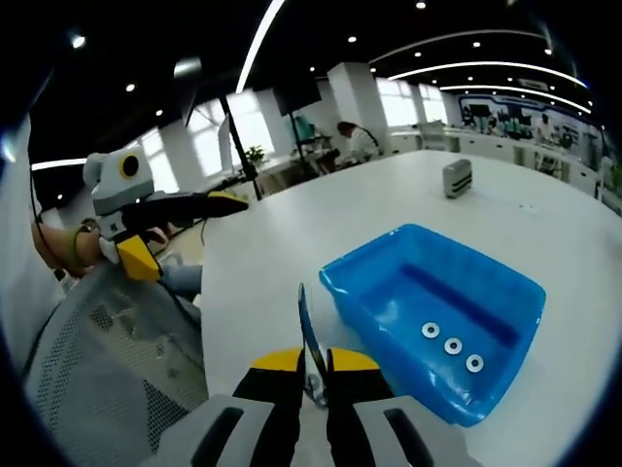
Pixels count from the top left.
Operator: What's the range from the camera to point (x=358, y=137) (metres)?
Robot: 1.839 metres.
Operator: Of the two, point (x=471, y=193) and point (x=303, y=407), which one is farther back?
Robot: Point (x=471, y=193).
Operator: Could you work out the distance between point (x=463, y=366) and point (x=471, y=193) (metres)?
Robot: 0.409 metres.
Operator: Say the depth of point (x=368, y=347). Answer in metres.
Robot: 0.154 metres.
Operator: Given point (x=251, y=248) and point (x=463, y=366), return the one farther from the camera.
Robot: Point (x=251, y=248).
Operator: What's the depth to point (x=283, y=144) (metres)?
Robot: 3.927 metres.
Operator: Find the distance between point (x=303, y=407) and point (x=358, y=137). Answer in metres.
Robot: 2.183 metres.
